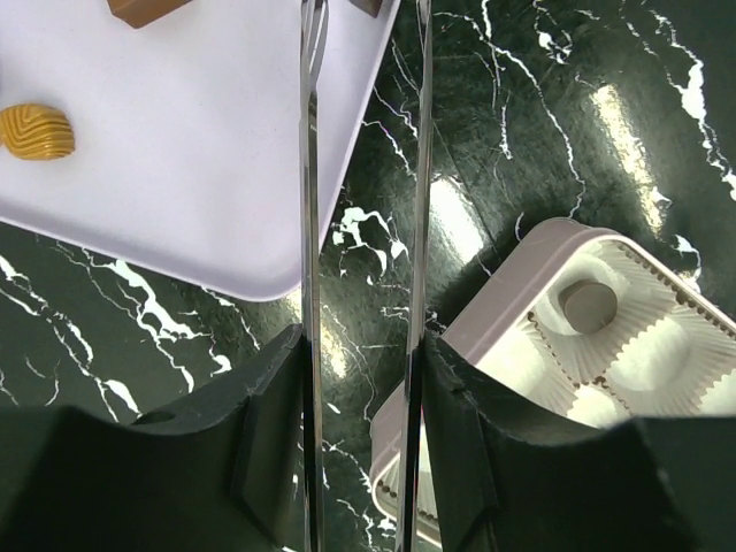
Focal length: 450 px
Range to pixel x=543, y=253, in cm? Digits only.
21.8
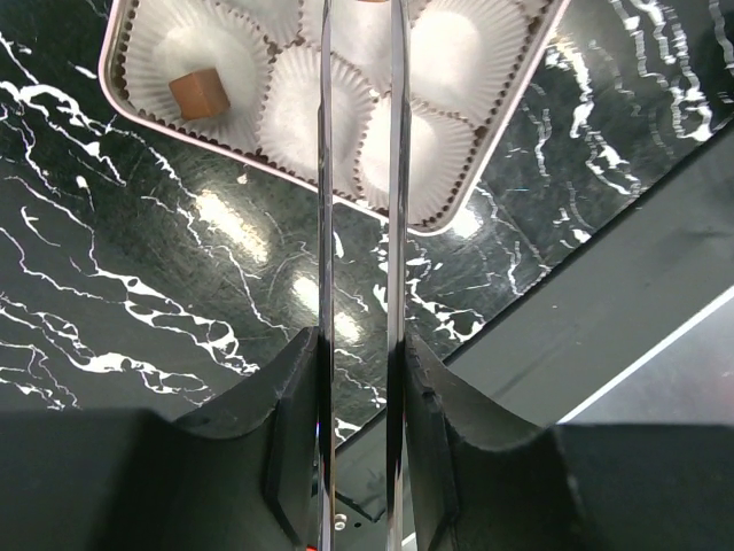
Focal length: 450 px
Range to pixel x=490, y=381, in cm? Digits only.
35.8
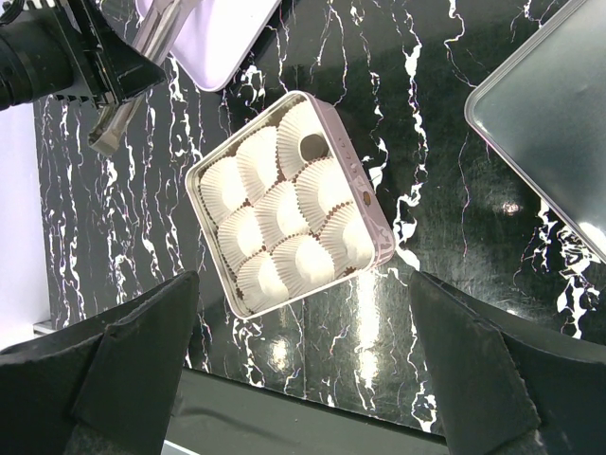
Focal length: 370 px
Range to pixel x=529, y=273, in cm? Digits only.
30.8
